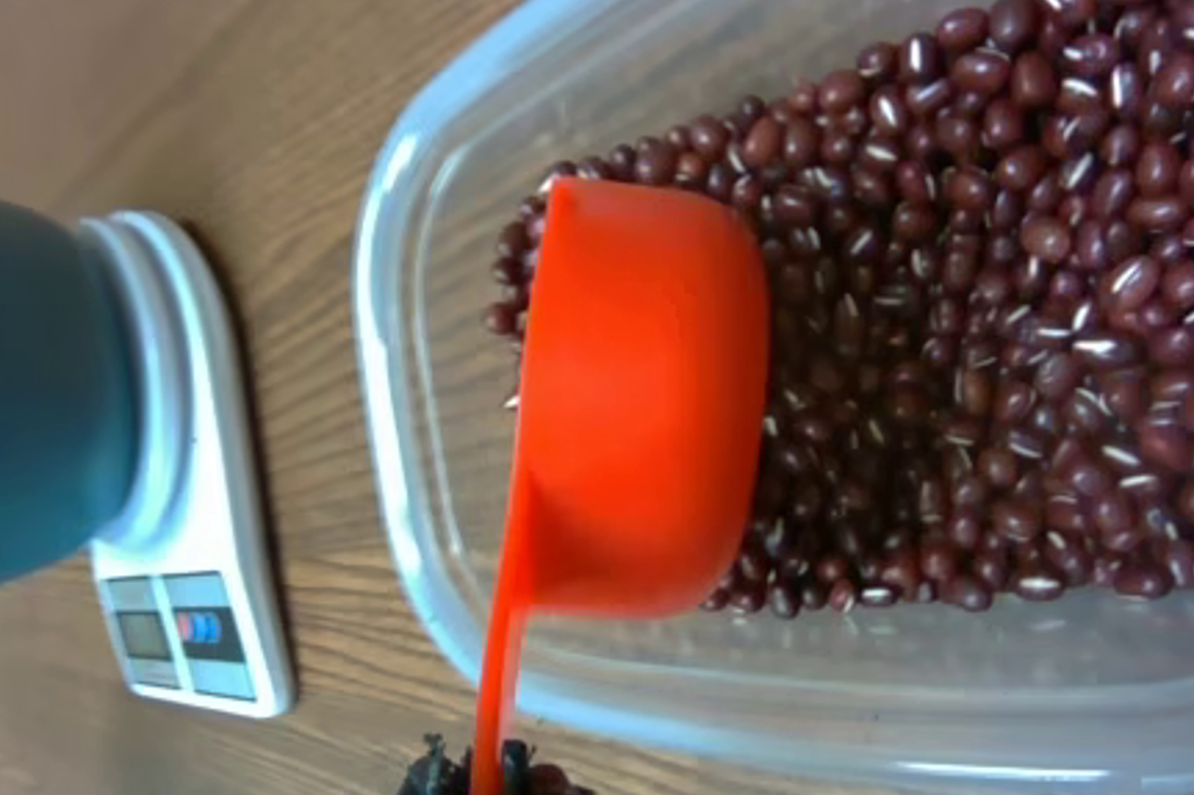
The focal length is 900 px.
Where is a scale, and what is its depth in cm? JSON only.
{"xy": [178, 555], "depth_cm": 38.0}
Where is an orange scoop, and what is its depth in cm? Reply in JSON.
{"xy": [646, 317], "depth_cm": 11.3}
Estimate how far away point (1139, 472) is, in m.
0.130
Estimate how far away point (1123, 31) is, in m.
0.122
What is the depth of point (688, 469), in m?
0.113
